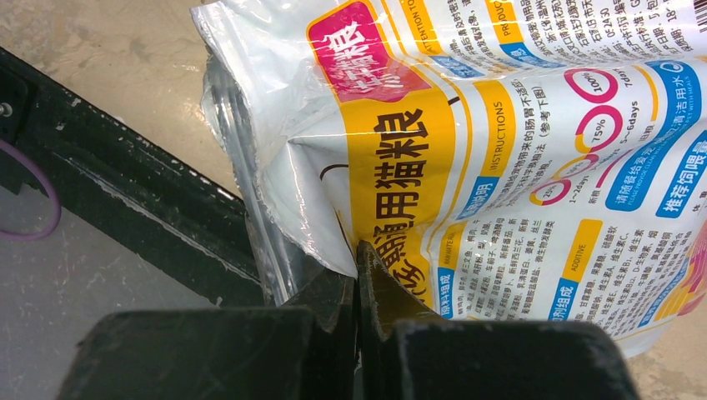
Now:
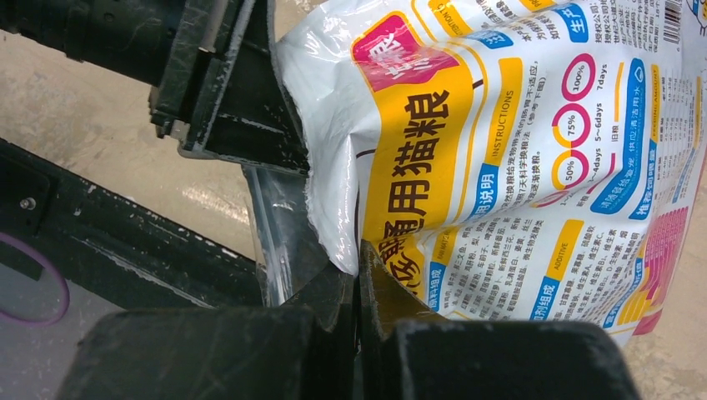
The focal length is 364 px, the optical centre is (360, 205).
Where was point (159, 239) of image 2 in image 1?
[150, 169]
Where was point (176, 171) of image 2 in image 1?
[172, 95]
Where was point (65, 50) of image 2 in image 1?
moved
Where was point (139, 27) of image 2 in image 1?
out of view
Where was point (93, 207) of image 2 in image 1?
[78, 124]
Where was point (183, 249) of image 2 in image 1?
[175, 183]
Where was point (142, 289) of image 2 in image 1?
[129, 219]
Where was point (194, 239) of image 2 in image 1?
[188, 174]
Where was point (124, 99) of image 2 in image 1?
[114, 1]
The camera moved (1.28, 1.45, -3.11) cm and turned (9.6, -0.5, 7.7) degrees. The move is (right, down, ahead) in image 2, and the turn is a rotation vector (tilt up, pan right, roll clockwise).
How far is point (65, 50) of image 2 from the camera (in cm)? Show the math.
Match in image 1: it moved, so can't triangulate
Depth ~ 16.3 cm
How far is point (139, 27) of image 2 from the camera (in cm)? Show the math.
Match in image 1: out of view, so can't triangulate
Depth ~ 16.2 cm
